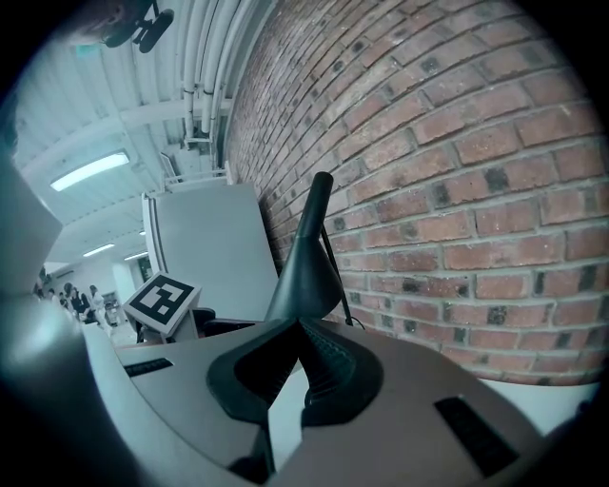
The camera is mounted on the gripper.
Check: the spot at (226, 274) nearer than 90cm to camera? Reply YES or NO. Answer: YES
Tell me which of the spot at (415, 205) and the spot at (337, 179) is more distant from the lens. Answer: the spot at (337, 179)
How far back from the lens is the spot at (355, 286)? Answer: 40.4cm
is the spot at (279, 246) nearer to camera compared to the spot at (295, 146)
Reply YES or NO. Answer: NO
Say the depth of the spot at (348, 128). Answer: 28.3cm
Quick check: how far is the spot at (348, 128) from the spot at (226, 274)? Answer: 67.6cm
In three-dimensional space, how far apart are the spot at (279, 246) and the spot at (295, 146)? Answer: 49.7cm
